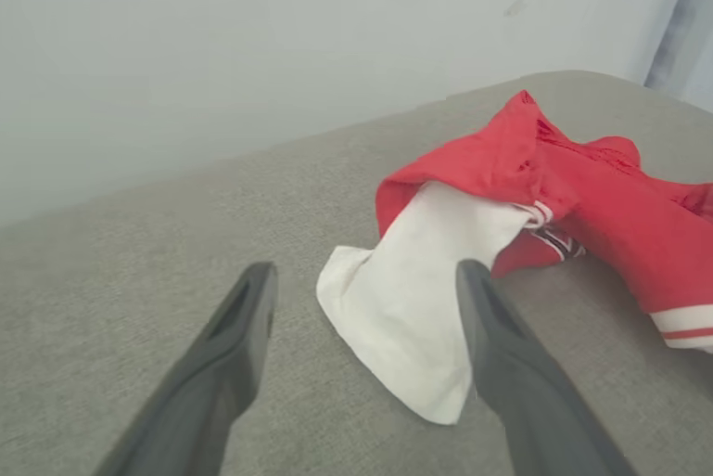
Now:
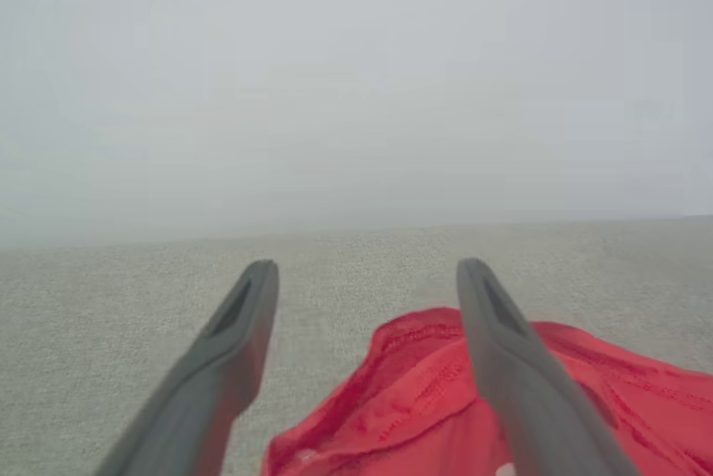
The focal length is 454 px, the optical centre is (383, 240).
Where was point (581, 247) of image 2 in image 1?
[344, 151]
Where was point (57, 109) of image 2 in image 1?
out of view
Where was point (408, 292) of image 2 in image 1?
[139, 254]
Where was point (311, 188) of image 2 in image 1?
[58, 156]
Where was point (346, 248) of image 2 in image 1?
[73, 221]
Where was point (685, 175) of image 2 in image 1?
[467, 51]
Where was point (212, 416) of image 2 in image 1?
on the gripper
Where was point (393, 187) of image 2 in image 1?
[160, 131]
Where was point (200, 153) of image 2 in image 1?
out of view
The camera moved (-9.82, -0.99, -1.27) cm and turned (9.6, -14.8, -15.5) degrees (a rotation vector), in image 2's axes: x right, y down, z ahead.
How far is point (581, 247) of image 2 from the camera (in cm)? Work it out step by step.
In image 1: (344, 151)
Lens distortion: small
With the camera's turn undone = (344, 151) rotated by (-9.6, 14.8, 15.5) degrees = (476, 236)
Parallax in x = 476 − 581 = -105 px
Pixels from centre = 476 − 383 = 93 px
Depth = (focal length × move right − pixels from centre × move ahead) ÷ parallax = (454 × (-9.82) − 93 × (-1.27)) ÷ (-105) = (-4458.28 − (-118.11)) ÷ (-105) = -4340.17 ÷ (-105) = 41.3 cm
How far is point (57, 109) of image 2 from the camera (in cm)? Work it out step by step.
In image 1: out of view, so can't triangulate
Depth by eye ≈ 46.2 cm
